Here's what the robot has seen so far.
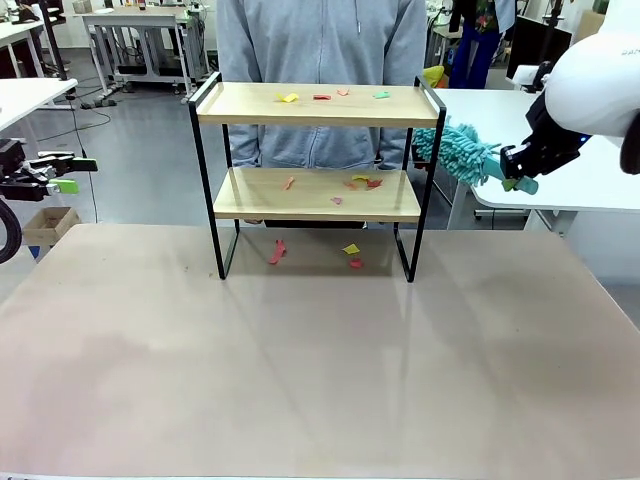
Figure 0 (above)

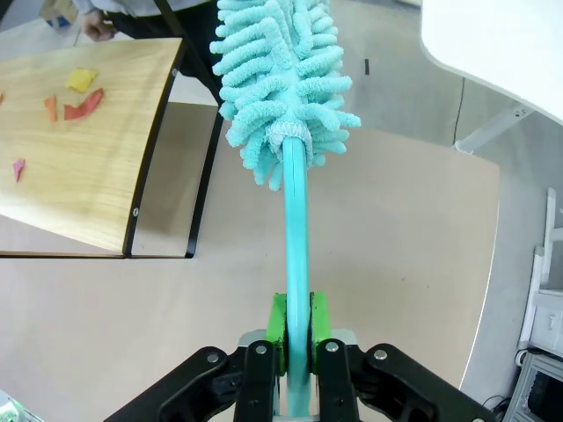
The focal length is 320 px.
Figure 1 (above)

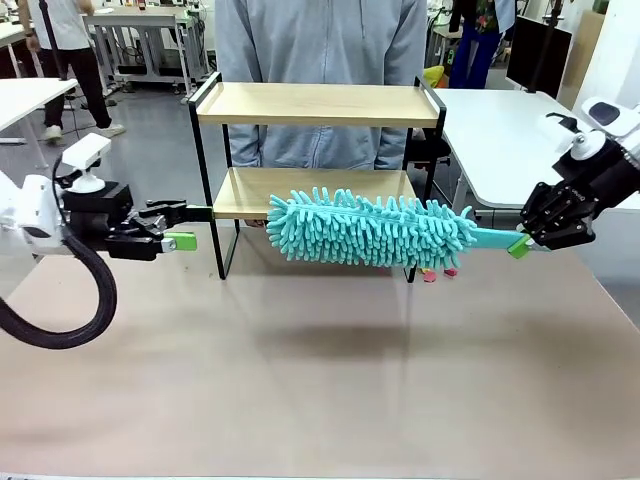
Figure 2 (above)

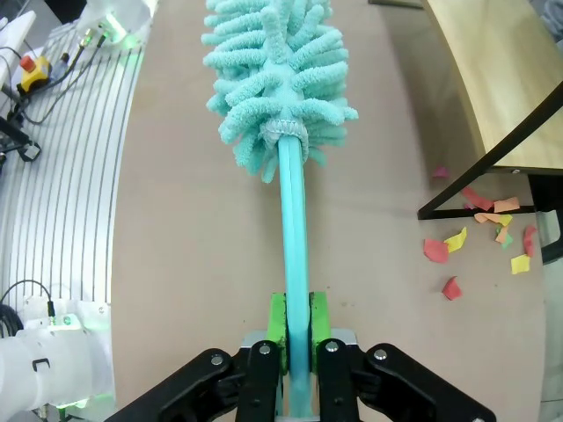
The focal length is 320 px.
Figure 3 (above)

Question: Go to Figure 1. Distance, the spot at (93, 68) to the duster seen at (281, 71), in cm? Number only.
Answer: 25.8

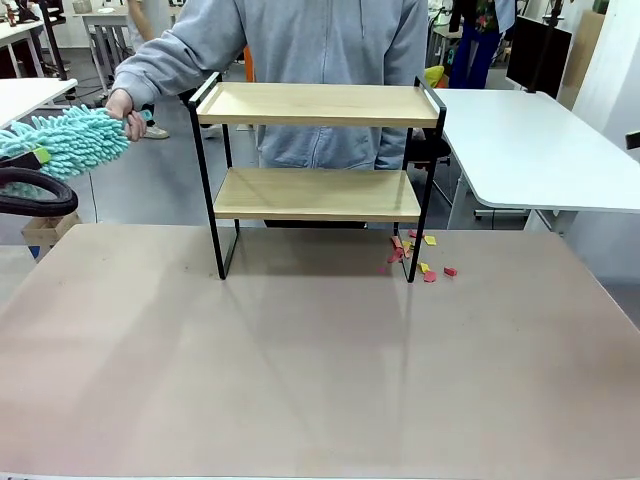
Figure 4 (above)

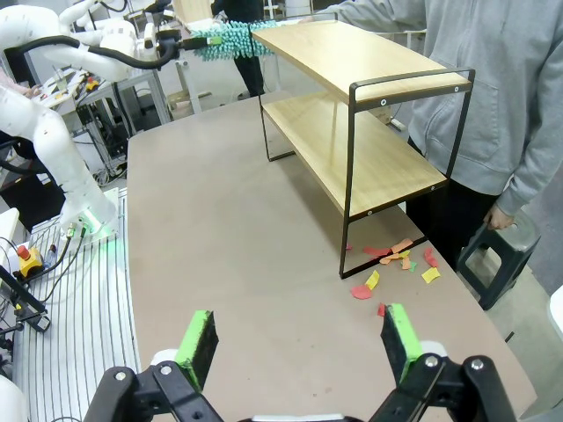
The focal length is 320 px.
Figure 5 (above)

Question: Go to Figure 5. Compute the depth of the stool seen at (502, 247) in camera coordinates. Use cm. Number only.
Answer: 72.4

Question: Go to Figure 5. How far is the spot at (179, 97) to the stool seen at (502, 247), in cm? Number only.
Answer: 266.8

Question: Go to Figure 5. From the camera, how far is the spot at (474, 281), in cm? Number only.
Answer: 87.6

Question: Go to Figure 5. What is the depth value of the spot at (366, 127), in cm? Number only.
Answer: 56.0

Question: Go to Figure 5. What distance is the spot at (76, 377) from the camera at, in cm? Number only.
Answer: 61.6

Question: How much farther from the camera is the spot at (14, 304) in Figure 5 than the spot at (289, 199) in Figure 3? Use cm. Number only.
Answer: 56.8

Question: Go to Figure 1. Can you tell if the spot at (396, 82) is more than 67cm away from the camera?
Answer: yep

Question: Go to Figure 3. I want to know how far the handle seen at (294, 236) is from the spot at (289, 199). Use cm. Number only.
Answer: 1.5

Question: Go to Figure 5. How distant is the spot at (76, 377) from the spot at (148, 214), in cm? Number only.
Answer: 46.3

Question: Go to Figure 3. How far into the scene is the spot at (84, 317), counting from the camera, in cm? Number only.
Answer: 53.1

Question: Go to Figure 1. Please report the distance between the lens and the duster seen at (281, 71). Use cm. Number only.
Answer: 13.4

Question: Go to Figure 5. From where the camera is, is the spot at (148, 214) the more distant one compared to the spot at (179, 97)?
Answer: nope

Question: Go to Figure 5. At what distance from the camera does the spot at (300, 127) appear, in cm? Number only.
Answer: 60.3

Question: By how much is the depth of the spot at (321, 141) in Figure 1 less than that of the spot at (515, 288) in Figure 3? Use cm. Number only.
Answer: 15.0

